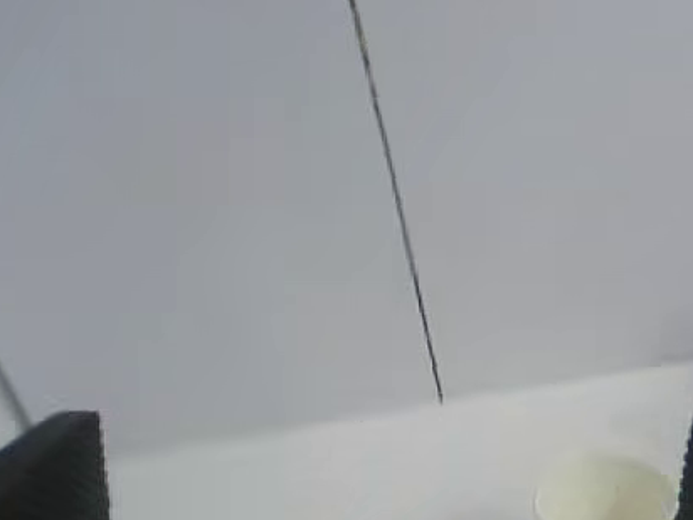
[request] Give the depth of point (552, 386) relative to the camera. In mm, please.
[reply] 797 millimeters
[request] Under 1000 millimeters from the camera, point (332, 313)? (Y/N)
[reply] Y
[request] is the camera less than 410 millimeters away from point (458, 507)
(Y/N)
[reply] N
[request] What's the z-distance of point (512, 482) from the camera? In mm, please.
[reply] 695 millimeters
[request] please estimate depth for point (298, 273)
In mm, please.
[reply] 748 millimeters
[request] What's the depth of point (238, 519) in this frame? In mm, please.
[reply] 735 millimeters
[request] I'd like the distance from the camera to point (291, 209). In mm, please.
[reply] 719 millimeters
